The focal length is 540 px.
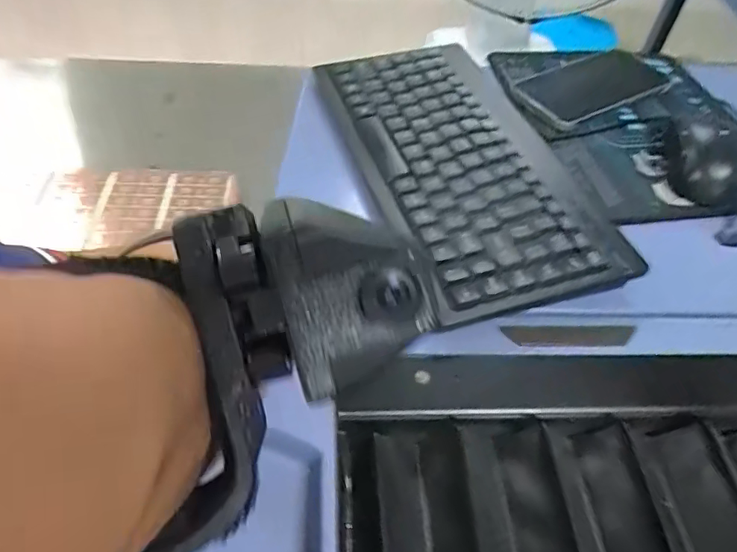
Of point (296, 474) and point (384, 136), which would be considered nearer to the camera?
point (296, 474)

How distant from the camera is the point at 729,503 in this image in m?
0.291

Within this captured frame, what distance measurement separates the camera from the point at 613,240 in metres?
0.360

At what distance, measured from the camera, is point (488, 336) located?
0.327 m

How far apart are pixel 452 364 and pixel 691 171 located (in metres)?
0.273

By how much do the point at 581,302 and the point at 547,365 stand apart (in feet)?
0.160

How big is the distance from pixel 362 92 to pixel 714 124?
0.294m

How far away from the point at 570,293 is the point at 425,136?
169mm

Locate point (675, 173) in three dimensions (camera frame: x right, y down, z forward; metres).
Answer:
(0.248, -0.083, 0.435)

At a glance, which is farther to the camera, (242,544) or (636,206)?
(636,206)

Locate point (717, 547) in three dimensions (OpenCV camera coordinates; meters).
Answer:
(0.183, 0.142, 0.282)

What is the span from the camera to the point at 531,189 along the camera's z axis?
38.3 centimetres

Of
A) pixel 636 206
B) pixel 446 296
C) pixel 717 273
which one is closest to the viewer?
pixel 446 296

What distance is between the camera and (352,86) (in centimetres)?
46.6

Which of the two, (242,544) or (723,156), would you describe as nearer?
(242,544)

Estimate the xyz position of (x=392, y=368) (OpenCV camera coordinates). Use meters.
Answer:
(0.014, 0.053, 0.310)

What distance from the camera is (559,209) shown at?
1.223 ft

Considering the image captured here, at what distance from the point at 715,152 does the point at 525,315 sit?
0.781 feet

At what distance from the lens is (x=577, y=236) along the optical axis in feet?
1.173

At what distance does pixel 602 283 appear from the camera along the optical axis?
34.3cm

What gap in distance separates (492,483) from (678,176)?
0.302 m

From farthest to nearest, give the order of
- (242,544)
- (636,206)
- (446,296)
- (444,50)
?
(444,50) > (636,206) > (446,296) > (242,544)

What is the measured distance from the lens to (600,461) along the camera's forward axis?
29.8 centimetres
